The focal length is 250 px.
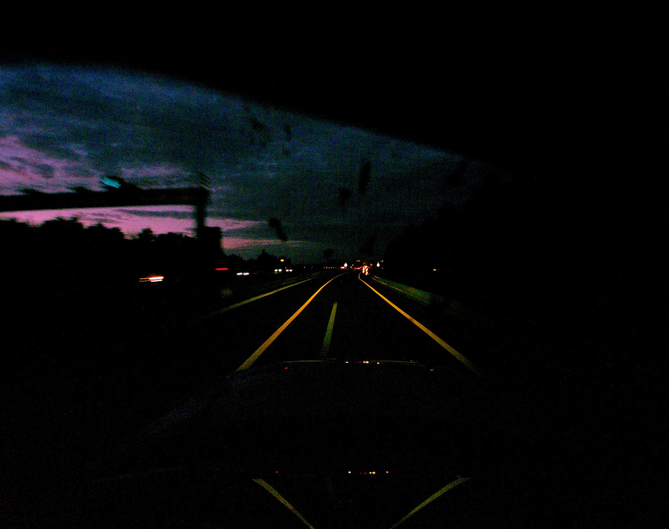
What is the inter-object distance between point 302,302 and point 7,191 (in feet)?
80.7

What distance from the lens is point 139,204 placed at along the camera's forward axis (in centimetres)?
1704

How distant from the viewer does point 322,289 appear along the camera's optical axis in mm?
16167

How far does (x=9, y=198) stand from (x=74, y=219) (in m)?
42.1

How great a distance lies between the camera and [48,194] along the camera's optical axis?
18071 mm

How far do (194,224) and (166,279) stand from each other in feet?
67.2

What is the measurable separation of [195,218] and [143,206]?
4402mm

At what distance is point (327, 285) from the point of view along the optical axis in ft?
65.1

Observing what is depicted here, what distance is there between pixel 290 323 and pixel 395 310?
12.5 ft

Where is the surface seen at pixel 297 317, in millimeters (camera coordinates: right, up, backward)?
(-1239, -1598, -7419)

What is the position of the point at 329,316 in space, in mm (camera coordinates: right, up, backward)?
(-286, -1611, -7607)

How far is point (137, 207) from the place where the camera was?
1767 cm

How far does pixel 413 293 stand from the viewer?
1110 centimetres

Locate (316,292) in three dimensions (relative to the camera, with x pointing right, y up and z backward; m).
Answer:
(-1.33, -1.70, -14.51)

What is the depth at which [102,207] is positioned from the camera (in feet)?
56.6

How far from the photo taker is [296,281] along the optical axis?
2472cm

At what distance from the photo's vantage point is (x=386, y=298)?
11.6 m
